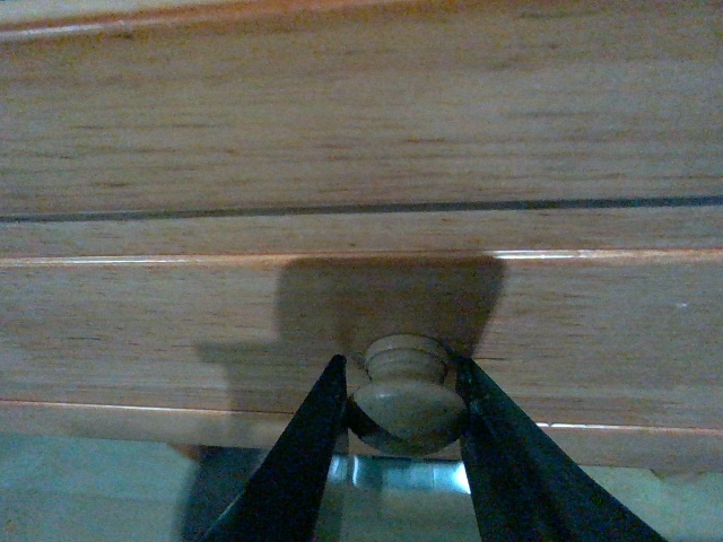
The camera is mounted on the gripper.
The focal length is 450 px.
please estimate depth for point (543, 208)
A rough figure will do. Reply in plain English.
It's roughly 65 mm from the lens.
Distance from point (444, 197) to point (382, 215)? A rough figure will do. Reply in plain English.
I get 10 mm.
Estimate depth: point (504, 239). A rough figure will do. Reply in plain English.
Somewhere near 70 mm.
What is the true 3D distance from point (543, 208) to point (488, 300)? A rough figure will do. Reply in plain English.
22 mm or so.
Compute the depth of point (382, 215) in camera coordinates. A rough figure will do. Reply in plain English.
The camera is 68 mm from point (382, 215).
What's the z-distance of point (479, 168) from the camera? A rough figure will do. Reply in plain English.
Its depth is about 61 mm.
